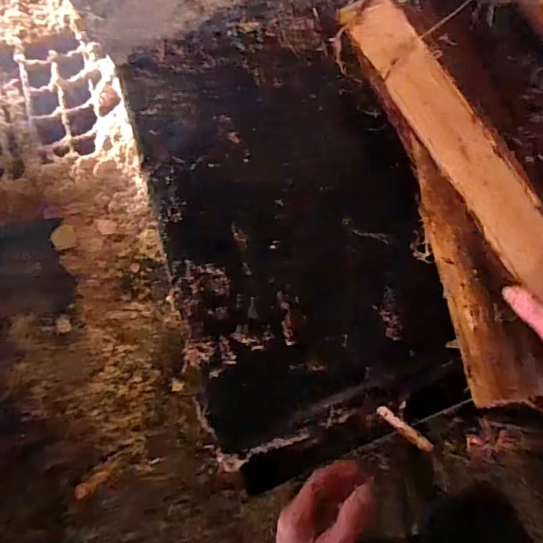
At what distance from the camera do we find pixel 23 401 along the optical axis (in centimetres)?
147.9

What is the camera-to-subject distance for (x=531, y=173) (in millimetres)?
524

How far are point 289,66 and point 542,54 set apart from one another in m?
0.341

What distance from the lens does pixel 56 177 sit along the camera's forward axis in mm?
1573

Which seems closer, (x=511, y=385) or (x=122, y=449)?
(x=511, y=385)

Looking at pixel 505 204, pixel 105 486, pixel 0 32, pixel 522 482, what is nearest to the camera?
pixel 505 204

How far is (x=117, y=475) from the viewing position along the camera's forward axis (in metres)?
1.367

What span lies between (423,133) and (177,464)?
121.0 centimetres

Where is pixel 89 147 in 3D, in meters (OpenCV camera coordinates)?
(-0.620, -0.449, 1.655)

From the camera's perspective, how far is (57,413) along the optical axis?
143.1 centimetres

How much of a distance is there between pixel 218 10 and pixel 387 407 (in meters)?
1.025

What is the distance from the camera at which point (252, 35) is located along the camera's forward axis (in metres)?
0.613

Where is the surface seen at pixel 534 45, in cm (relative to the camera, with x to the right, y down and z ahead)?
(34.8, -29.9, 52.0)

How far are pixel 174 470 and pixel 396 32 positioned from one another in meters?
1.270

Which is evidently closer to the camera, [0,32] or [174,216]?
[174,216]

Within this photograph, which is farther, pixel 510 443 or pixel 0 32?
pixel 0 32

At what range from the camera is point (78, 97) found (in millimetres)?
1680

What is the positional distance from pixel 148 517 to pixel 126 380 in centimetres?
34.8

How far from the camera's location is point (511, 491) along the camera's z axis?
3.853ft

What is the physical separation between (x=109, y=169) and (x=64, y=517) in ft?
3.142

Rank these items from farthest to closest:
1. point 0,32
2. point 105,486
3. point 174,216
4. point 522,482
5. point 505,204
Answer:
point 0,32
point 105,486
point 522,482
point 174,216
point 505,204

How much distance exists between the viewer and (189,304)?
0.545 m

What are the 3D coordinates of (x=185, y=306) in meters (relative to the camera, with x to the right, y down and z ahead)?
(-0.091, 0.033, 0.547)
